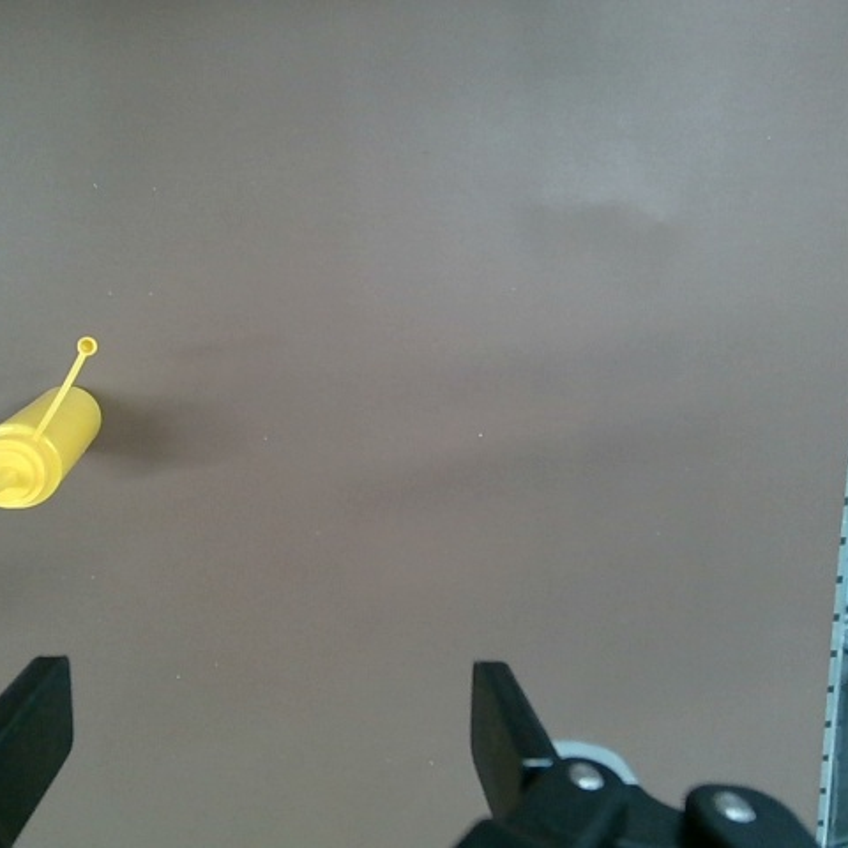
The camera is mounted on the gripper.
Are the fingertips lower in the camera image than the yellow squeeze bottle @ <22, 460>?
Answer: Yes.
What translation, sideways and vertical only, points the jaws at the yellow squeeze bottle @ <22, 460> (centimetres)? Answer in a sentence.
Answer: In its own frame, the gripper should go toward the yellow squeeze bottle @ <22, 460> by 14.5 centimetres to the left and 2.0 centimetres up.
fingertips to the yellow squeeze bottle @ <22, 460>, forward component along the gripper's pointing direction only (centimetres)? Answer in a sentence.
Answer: The approach depth from the fingertips to the yellow squeeze bottle @ <22, 460> is about 19.8 centimetres.
